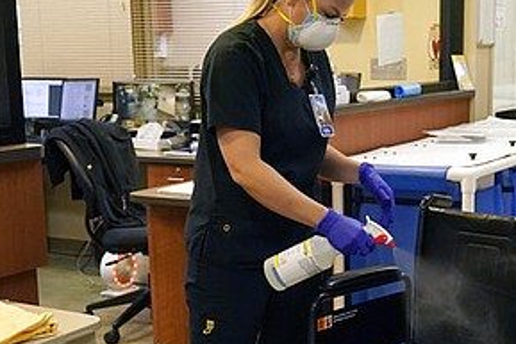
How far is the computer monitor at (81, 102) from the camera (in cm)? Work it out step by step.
Opposite edges: (78, 78), (78, 120)
Actual size ≈ 25.1 cm
Size in pixels = 120 - 78 = 42 px
Focal length ≈ 980 px
Depth = focal length · actual size / size in pixels = 980 · 25.1 / 42 = 585.7 cm
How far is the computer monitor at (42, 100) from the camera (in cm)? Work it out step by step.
Opposite edges: (22, 98), (61, 98)
Actual size ≈ 23.6 cm
Size in pixels = 61 - 22 = 39 px
Depth = focal length · actual size / size in pixels = 980 · 23.6 / 39 = 593.0 cm
